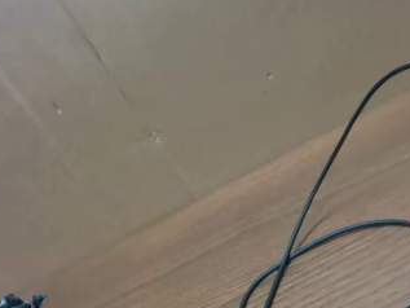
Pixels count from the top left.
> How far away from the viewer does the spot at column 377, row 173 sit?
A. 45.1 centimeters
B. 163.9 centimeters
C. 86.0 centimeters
A
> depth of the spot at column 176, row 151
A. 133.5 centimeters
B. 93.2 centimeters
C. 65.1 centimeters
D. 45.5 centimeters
C
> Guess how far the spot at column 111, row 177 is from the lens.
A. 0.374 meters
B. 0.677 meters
B
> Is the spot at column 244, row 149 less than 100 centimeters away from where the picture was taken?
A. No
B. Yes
B
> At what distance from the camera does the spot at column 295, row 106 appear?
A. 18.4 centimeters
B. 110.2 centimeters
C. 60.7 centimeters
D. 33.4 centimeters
C
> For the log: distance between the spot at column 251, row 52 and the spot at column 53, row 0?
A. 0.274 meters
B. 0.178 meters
A
